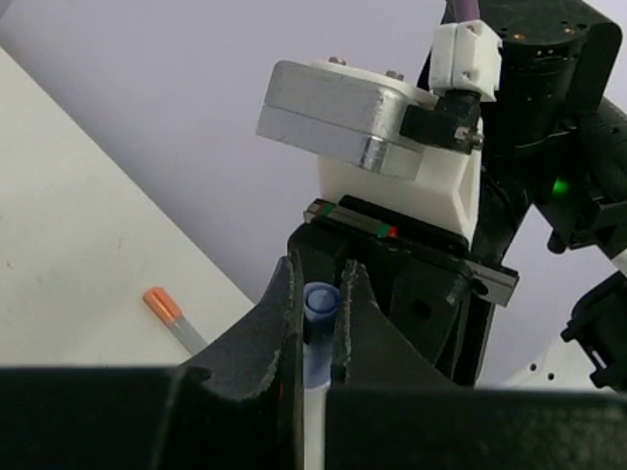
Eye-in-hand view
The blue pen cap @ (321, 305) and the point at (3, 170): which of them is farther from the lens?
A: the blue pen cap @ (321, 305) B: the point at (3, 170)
B
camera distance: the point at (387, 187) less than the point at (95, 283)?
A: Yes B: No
A
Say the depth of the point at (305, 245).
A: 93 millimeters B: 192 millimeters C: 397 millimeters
B
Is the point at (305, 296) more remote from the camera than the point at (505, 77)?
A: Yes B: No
B
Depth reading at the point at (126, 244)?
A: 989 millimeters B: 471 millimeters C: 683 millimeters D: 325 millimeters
C
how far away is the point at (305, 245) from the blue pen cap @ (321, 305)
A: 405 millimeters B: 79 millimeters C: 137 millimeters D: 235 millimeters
B
